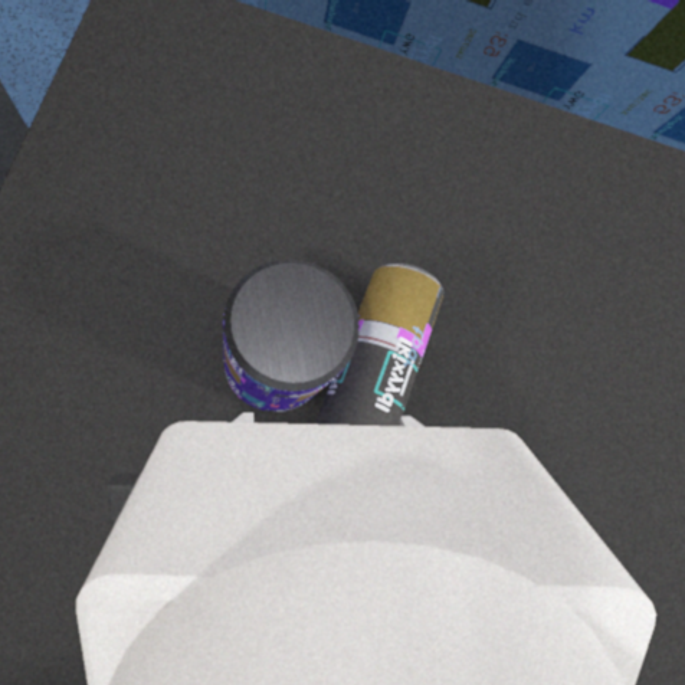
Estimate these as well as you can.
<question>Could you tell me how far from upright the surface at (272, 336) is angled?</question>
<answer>90°</answer>
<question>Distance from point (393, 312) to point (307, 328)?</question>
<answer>9.4 cm</answer>
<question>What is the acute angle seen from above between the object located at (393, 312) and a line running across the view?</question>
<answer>69°</answer>
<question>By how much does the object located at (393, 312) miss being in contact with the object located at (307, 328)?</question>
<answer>0.4 cm</answer>
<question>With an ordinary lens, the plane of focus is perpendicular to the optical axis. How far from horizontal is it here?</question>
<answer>19°</answer>
